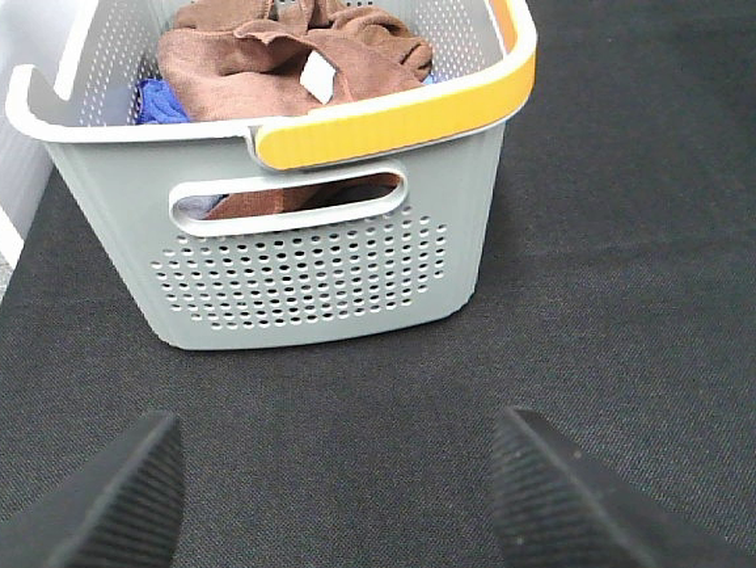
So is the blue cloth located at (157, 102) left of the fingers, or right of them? Left
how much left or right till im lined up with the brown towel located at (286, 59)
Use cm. Left by 3.2 centimeters
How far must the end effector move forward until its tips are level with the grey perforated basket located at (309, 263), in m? Approximately 0.249 meters
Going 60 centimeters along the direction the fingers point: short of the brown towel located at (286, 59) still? Nope
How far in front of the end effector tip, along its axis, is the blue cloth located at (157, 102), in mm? Approximately 423 millimeters
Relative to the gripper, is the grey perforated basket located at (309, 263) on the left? Yep
